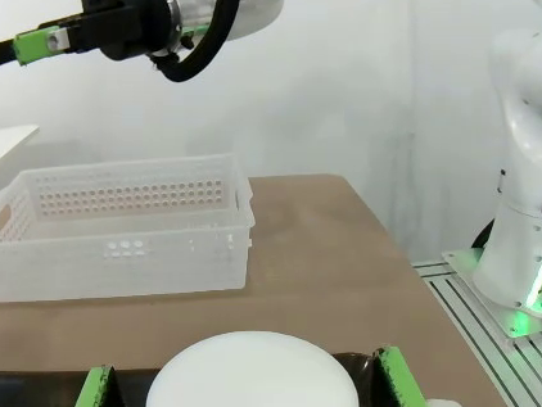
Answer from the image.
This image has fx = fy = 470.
Would you say the point at <425, 59> lies more than 3 m from where the camera is?
No.

I'd like to know which is nearer the camera: the point at <314, 295> or the point at <122, 81>.
The point at <314, 295>.

Does the point at <256, 135> fall at a range of less than 2.4 m from the camera?
Yes.

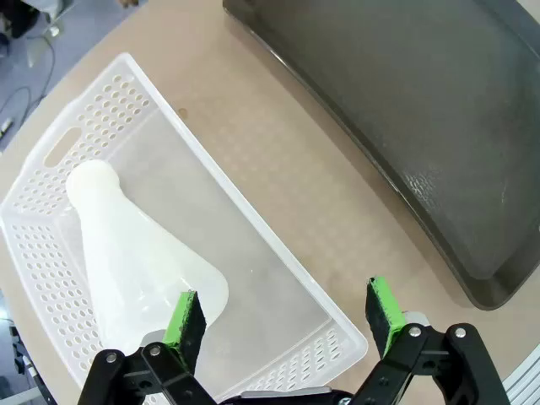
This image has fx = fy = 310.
Would you say the point at <513, 68> lies more than 0.14 m from where the camera is?
Yes.

I'd like to know which is nearer the camera: the point at <305, 22> or the point at <405, 332>.
The point at <405, 332>.

Does the point at <67, 171> fall at a range of less than 0.2 m from the camera?
No.

